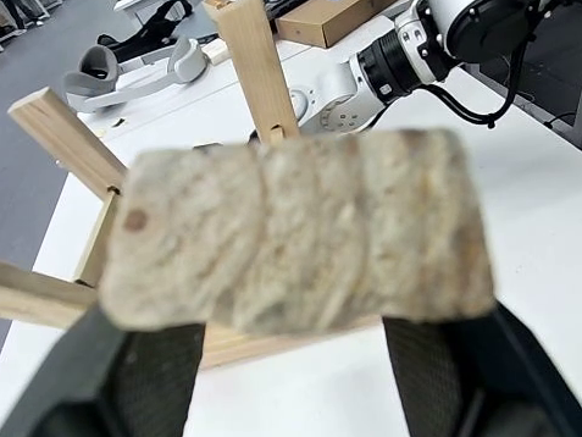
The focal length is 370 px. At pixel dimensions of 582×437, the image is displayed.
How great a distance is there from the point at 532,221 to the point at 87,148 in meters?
0.39

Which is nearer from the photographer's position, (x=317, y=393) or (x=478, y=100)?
(x=317, y=393)

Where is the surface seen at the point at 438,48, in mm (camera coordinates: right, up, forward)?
(121, 140, 311)

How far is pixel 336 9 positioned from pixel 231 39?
526 millimetres

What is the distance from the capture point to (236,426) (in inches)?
12.07

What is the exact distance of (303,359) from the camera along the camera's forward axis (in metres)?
0.33

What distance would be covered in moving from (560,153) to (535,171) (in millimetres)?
34

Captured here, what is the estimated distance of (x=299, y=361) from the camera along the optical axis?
326mm

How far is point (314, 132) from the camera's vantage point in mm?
368

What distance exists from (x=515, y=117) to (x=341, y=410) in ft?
1.20

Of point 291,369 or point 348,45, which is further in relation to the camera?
point 348,45

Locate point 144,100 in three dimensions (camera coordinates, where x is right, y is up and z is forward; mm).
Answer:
(-319, 257, 787)

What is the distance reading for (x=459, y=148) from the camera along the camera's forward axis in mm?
60

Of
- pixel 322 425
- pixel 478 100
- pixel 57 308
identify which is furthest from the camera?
pixel 478 100

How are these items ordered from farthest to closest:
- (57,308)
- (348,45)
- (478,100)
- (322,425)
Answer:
(348,45), (478,100), (322,425), (57,308)

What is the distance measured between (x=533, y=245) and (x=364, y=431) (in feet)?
0.69

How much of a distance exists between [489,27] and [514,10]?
1.7 centimetres

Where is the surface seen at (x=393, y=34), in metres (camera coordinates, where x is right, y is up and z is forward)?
(0.089, 0.161, 0.328)

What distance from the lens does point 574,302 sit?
0.29 metres

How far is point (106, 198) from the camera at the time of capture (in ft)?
1.08

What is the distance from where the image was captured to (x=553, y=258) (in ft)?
1.03

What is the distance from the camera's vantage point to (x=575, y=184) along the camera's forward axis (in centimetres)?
35.3
